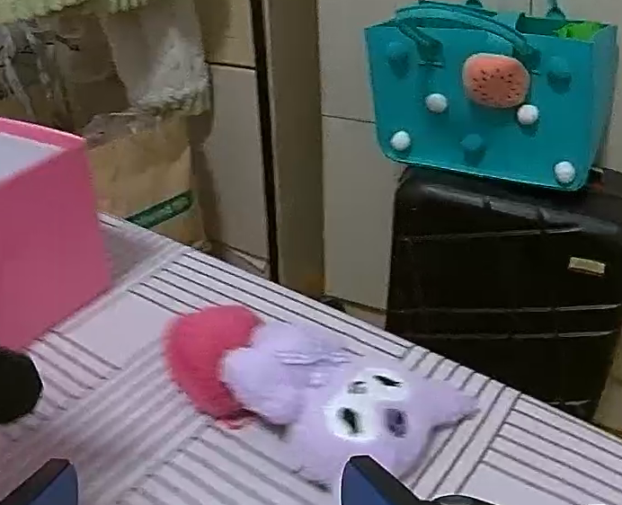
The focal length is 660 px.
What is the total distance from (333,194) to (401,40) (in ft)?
1.406

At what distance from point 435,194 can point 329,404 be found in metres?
0.627

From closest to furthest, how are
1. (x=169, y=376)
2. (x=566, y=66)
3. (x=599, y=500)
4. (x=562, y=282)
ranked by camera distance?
(x=599, y=500), (x=169, y=376), (x=566, y=66), (x=562, y=282)

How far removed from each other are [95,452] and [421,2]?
82.2 centimetres

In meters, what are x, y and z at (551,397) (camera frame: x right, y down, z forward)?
(0.360, 0.204, 0.929)

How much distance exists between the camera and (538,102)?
78.9 cm

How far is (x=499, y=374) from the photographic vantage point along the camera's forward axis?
94.7 cm

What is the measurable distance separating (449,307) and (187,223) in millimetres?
616

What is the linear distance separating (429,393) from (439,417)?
0.044 ft

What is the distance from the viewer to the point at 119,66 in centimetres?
128.4

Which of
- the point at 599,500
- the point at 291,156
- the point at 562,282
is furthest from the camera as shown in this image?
the point at 291,156

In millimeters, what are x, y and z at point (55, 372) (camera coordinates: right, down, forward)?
(-147, 69, 363)

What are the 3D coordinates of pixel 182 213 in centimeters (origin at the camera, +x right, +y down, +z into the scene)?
(-25.5, -7.9, 131.9)

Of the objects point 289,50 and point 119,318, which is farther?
point 289,50

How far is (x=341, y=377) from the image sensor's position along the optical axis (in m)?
0.303

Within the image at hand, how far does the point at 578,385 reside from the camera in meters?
0.905

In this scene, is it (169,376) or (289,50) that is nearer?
(169,376)

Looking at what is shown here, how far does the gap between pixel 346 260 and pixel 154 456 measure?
0.977 meters

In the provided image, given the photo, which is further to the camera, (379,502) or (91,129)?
(91,129)

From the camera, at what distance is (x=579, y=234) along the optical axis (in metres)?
0.809

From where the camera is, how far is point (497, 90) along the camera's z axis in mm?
779

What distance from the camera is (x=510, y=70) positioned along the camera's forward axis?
761 mm

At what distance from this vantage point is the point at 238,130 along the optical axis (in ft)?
4.589
